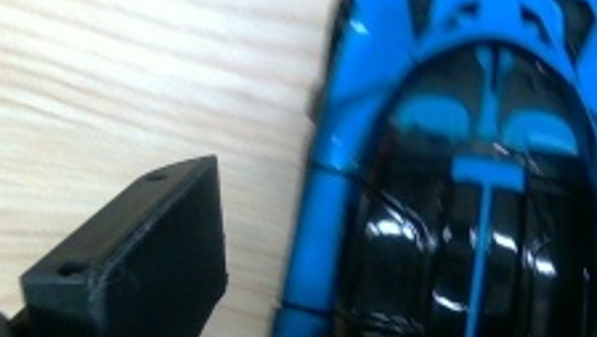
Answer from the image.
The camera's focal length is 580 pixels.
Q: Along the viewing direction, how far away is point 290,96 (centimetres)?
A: 13.6 centimetres.
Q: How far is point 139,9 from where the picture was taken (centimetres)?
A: 15.0 centimetres.
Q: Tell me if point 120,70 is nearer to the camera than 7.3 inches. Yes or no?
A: Yes.
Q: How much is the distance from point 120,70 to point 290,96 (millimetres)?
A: 42 millimetres.
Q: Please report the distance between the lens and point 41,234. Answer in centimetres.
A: 13.5 centimetres.
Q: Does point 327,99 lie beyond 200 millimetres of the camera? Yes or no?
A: No.
